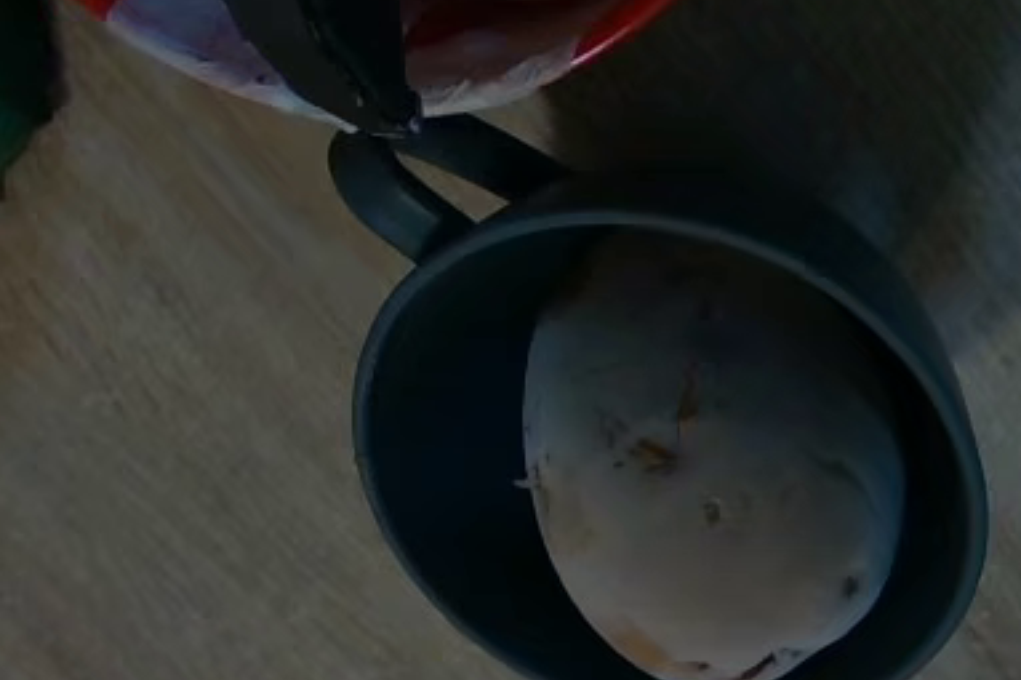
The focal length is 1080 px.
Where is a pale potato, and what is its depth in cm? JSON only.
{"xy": [699, 486], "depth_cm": 17.4}
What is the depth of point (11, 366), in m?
0.293
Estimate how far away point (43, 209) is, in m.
0.267
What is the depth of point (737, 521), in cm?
17.4
